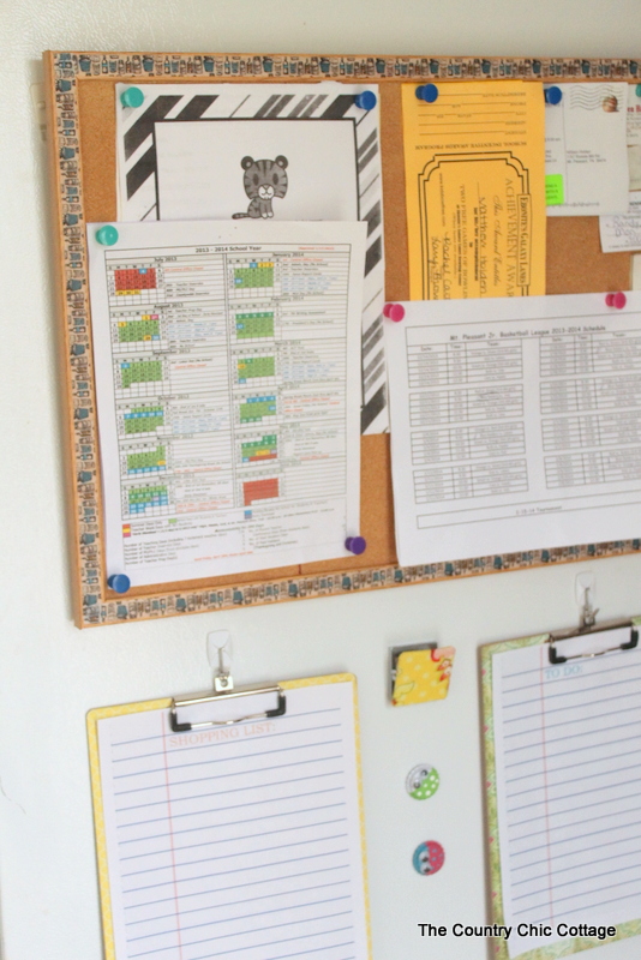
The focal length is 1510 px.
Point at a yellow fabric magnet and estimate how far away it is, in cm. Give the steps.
Location: (420, 675)
Edges: (391, 695), (455, 651)
Size in pixels = √((455 − 391)² + (695 − 651)²) = 78 px
Real size ≈ 6.6 cm
Distance = focal length × real size ÷ size in pixels = 1510 × 6.6 ÷ 78 = 127.8 cm
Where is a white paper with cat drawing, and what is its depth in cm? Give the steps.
Location: (244, 166)
Edges: (119, 84), (383, 262)
Size in pixels = √((383 − 119)² + (262 − 84)²) = 318 px
Real size ≈ 25.0 cm
Distance = focal length × real size ÷ size in pixels = 1510 × 25.0 ÷ 318 = 118.7 cm
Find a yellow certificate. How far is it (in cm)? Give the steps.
Location: (474, 191)
Edges: (474, 294), (477, 83)
Size in pixels = √((477 − 474)² + (294 − 83)²) = 211 px
Real size ≈ 17.6 cm
Distance = focal length × real size ÷ size in pixels = 1510 × 17.6 ÷ 211 = 126.0 cm
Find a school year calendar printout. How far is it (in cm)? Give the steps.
Location: (226, 394)
Edges: (219, 574), (237, 225)
Size in pixels = √((237 − 219)² + (574 − 225)²) = 349 px
Real size ≈ 27.9 cm
Distance = focal length × real size ÷ size in pixels = 1510 × 27.9 ÷ 349 = 120.7 cm
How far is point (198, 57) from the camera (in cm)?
116.5
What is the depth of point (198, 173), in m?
1.17
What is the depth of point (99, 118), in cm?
114.7
